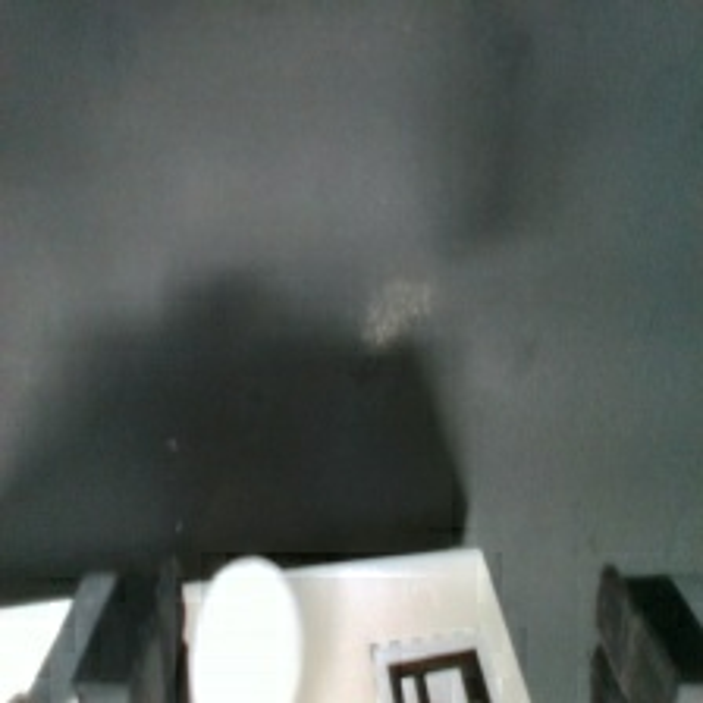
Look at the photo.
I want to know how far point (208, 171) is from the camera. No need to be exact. 9 cm
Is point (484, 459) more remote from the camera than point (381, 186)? Yes
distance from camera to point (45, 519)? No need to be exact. 10 cm
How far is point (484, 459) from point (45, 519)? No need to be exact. 10 cm
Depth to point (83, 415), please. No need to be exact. 9 cm
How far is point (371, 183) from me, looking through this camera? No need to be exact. 9 cm
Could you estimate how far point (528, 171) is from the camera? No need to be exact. 10 cm
